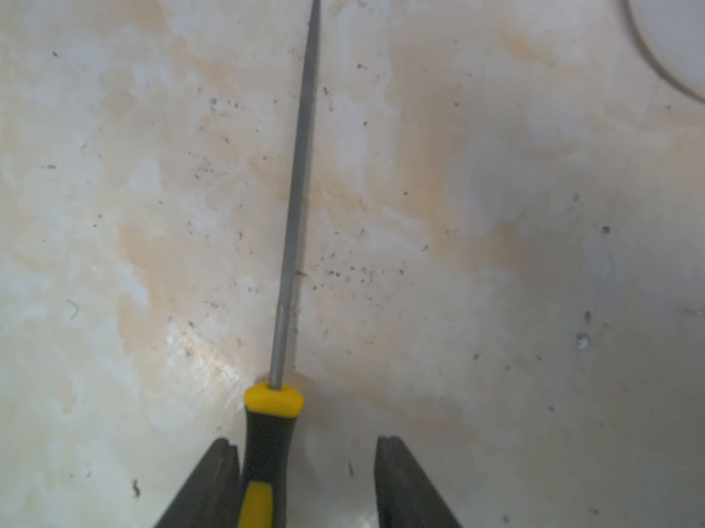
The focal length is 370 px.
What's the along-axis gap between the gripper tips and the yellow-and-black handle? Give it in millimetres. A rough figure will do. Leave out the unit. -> 10
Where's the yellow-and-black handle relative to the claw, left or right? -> left
